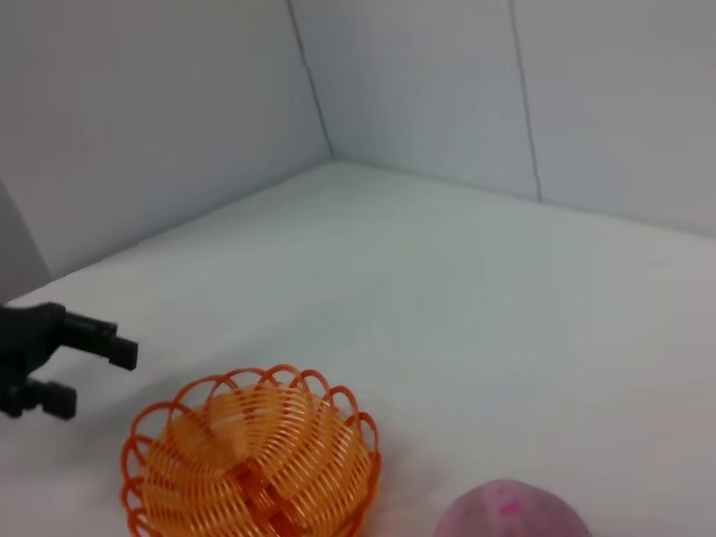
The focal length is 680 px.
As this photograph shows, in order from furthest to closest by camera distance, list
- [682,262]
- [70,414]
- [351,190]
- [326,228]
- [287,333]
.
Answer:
[351,190]
[326,228]
[287,333]
[682,262]
[70,414]

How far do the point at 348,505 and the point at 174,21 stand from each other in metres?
0.65

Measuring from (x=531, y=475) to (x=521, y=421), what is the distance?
4.0cm

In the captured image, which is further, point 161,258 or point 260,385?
point 161,258

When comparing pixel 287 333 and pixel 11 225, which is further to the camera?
pixel 11 225

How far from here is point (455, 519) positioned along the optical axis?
276 millimetres

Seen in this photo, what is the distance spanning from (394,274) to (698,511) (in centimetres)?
31.8

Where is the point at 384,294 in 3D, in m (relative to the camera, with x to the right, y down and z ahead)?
(0.021, 0.021, 0.548)

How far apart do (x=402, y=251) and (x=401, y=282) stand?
60 mm

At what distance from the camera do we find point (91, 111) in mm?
786

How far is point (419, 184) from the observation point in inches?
29.87

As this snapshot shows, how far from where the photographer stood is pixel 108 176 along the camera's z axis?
32.00 inches

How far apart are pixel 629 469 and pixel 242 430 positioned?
21.5cm

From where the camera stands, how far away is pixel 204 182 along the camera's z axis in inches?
34.16

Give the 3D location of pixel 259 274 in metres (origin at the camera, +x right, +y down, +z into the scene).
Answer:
(-0.094, 0.005, 0.652)

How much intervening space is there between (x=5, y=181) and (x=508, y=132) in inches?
21.41

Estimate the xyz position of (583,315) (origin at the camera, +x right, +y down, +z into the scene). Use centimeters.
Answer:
(14.7, 3.0, 44.7)

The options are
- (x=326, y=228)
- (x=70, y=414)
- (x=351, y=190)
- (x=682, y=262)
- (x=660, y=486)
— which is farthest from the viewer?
(x=351, y=190)

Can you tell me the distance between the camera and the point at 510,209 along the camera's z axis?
0.63 meters

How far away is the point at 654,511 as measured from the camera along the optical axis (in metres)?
0.30

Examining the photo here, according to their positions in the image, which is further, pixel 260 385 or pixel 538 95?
pixel 538 95

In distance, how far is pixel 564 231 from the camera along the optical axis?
0.56 meters

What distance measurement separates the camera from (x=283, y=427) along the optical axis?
1.324 feet
